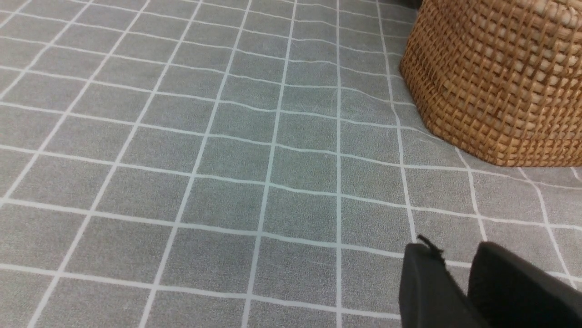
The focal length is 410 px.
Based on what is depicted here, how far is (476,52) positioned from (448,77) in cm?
2.7

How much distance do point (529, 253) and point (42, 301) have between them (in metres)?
0.26

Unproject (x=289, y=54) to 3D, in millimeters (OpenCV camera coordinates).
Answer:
(-4, -101, 363)

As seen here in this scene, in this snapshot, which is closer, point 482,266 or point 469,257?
point 482,266

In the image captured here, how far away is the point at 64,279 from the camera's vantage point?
18.8 cm

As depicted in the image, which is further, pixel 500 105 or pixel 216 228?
pixel 500 105

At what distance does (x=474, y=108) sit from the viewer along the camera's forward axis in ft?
0.95

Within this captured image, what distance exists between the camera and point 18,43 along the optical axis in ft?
1.01

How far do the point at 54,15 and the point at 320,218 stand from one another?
0.29 m

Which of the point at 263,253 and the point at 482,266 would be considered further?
the point at 263,253

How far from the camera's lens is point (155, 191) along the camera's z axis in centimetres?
23.2

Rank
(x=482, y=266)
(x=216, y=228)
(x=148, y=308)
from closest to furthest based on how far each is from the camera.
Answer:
1. (x=482, y=266)
2. (x=148, y=308)
3. (x=216, y=228)

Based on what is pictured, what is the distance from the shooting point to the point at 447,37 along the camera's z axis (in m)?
0.30

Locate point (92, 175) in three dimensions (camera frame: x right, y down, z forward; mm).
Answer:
(-114, 3, 233)

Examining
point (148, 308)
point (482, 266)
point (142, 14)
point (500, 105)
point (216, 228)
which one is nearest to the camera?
point (482, 266)

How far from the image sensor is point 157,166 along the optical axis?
0.24m

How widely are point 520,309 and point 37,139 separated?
0.849 ft

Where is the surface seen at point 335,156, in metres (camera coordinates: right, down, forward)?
(0.028, -0.009, 0.279)

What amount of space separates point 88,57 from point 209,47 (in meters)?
0.09

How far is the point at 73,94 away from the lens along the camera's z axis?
0.28m

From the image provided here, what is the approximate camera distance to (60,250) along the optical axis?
198mm

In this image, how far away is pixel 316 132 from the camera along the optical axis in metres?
0.29

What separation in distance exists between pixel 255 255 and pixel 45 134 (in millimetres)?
150
